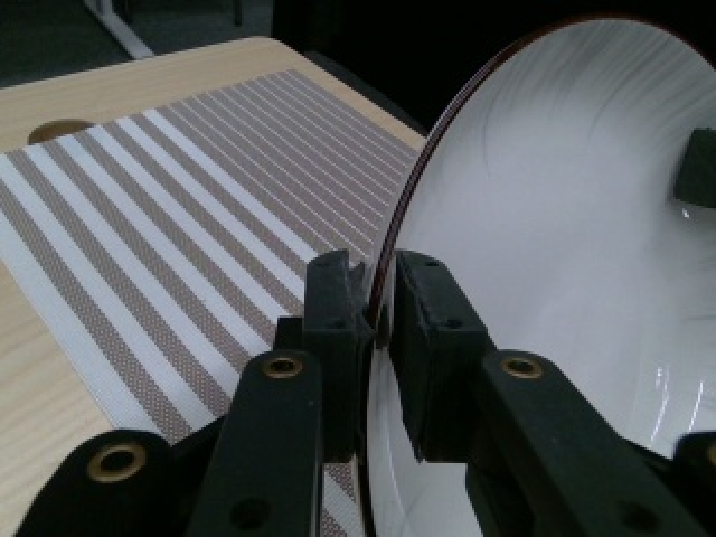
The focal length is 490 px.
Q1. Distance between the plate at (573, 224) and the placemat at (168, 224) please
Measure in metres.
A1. 0.233 meters

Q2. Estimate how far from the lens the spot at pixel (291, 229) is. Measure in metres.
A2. 0.318 meters

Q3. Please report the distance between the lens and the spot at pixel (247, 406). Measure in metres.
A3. 0.062 meters

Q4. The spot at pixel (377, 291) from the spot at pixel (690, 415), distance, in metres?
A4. 0.148 meters

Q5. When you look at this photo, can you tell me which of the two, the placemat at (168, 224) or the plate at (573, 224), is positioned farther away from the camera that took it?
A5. the placemat

